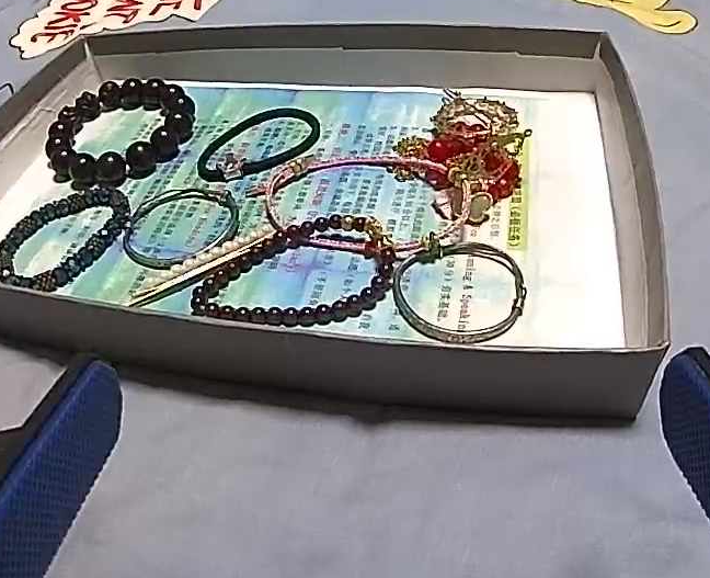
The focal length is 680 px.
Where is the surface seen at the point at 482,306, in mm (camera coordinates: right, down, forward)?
(44, 7, 231)

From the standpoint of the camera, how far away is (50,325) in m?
0.217

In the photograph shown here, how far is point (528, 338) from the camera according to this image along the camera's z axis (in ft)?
0.717

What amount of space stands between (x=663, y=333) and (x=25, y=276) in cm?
23.7

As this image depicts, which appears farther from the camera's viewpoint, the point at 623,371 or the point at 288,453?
the point at 288,453

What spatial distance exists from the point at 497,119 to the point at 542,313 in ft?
0.381

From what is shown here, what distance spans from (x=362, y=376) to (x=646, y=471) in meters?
0.087

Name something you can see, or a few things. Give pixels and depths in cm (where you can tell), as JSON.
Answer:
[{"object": "large black bead bracelet", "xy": [122, 132]}, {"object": "dark hair tie", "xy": [262, 143]}, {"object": "shallow grey tray", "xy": [284, 351], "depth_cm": 19.4}, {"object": "teal bead bracelet", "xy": [61, 236]}, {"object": "dark bead bracelet", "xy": [297, 271]}, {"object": "silver bangle", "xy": [459, 296]}]

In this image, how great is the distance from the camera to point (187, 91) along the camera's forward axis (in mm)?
353

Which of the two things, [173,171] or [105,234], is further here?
[173,171]

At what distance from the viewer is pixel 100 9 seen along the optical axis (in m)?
0.442

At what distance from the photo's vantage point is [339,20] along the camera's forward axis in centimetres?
39.7

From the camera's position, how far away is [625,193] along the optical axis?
0.807 ft

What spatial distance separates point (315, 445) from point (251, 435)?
2.0cm

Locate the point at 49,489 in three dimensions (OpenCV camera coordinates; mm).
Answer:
(-43, 30, 87)

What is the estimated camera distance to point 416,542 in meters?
0.172

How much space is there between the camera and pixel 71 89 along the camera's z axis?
1.144 feet

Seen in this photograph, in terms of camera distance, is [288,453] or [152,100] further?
[152,100]
